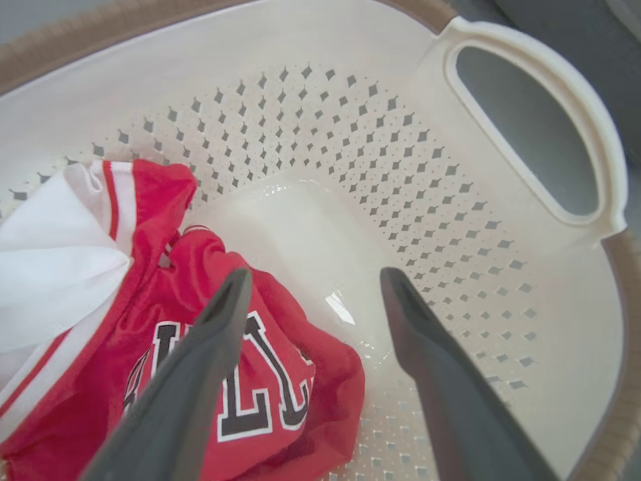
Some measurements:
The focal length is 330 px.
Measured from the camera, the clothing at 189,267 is 16 centimetres away.
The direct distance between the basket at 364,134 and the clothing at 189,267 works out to 13 centimetres.
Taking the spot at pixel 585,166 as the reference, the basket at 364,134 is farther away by 7 centimetres.
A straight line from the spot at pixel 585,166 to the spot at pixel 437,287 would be 11 centimetres long.
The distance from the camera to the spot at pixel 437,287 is 22 centimetres.
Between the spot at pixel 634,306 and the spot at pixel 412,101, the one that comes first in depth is the spot at pixel 634,306.
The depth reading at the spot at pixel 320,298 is 23 centimetres.
